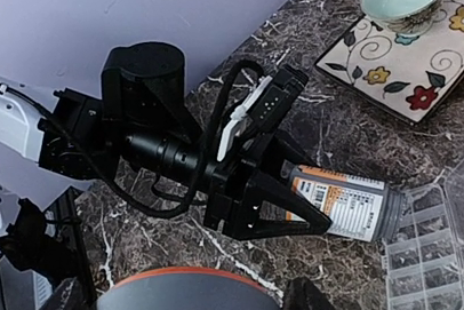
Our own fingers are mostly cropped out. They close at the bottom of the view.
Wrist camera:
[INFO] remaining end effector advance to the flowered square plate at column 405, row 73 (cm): 34
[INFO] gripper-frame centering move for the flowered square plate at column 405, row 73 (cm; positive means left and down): (-27, 7)
